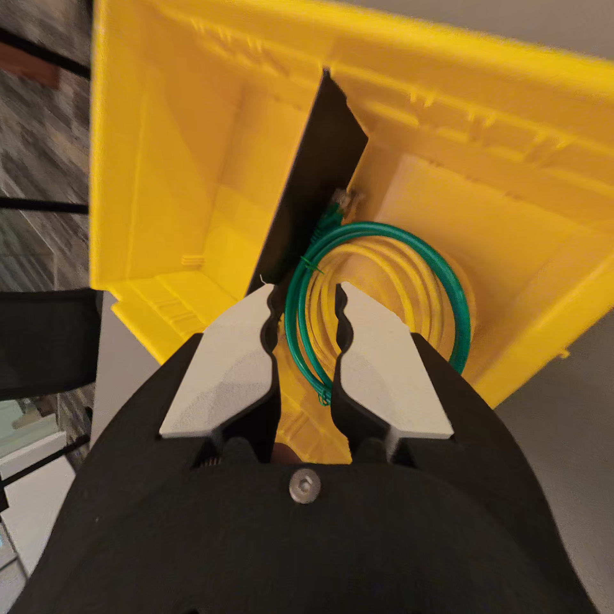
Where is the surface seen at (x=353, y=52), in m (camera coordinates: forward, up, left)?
(0.095, 0.094, -0.017)

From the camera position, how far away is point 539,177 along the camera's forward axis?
111 millimetres

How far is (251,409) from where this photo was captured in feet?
0.219

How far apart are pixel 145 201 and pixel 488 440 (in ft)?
0.879

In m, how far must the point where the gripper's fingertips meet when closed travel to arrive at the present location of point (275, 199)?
0.123

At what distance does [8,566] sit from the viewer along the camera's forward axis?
282.3cm

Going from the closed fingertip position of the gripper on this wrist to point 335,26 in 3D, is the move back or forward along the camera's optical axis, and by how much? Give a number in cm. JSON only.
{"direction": "back", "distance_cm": 5.5}

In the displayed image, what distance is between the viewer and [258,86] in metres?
0.202

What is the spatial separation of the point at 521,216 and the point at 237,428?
180mm

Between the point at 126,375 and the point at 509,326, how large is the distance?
603mm

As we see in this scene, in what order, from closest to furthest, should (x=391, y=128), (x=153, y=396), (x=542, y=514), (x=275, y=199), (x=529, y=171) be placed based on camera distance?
(x=542, y=514) → (x=153, y=396) → (x=529, y=171) → (x=391, y=128) → (x=275, y=199)

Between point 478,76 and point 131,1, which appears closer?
point 478,76

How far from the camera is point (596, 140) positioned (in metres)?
0.076

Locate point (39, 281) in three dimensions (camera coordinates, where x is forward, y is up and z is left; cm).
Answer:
(275.6, 27.2, 285.9)

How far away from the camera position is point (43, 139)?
6.591 ft

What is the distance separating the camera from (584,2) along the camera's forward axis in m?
0.122

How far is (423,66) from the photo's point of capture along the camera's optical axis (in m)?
0.083

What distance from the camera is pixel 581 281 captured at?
0.352 ft

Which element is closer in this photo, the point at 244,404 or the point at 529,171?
the point at 244,404

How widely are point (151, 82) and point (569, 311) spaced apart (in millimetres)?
277

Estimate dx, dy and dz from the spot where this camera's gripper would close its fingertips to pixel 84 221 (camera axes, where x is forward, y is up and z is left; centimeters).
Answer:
(178.5, 63.2, 166.5)

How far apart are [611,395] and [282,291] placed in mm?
208

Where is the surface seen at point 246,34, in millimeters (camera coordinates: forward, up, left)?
(125, 133, 30)

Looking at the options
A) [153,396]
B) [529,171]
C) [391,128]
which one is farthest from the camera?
[391,128]

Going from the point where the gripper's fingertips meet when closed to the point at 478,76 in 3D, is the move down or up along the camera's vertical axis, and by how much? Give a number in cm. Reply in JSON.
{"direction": "up", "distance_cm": 5.7}

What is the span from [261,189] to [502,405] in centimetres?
25.3

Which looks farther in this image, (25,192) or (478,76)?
(25,192)
